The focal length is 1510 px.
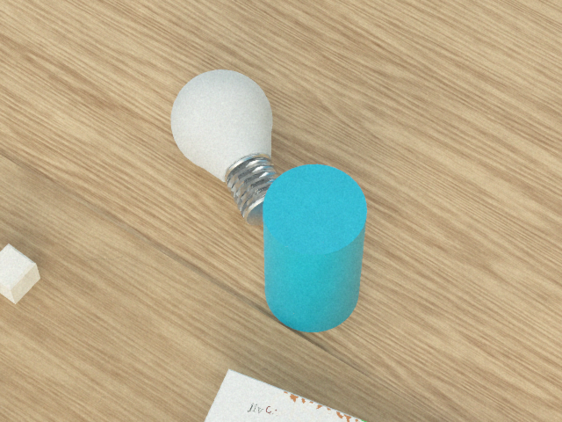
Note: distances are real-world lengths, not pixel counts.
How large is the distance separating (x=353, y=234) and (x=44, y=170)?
0.19 meters

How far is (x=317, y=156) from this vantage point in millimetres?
771

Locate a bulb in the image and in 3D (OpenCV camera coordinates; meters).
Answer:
(228, 135), at (-0.025, -0.036, 0.727)

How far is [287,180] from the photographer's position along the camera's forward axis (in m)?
0.67

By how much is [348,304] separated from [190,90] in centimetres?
13.0

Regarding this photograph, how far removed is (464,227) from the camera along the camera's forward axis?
75.0 centimetres

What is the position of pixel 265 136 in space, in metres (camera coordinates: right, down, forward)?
(-0.008, -0.036, 0.736)

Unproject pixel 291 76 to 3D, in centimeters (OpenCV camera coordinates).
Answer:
(0.5, -7.1, 79.5)

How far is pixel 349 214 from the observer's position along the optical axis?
663 mm

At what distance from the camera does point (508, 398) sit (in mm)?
705

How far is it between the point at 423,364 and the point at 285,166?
12.7 centimetres

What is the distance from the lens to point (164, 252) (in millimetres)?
744

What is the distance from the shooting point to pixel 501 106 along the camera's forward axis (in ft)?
2.58

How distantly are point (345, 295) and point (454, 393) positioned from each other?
0.227ft

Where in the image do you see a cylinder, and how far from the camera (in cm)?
(313, 246), 65.5 cm

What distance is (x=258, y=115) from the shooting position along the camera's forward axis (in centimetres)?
73.4

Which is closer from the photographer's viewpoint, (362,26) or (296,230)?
(296,230)

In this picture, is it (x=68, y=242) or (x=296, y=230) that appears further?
(x=68, y=242)

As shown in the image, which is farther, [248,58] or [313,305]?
[248,58]
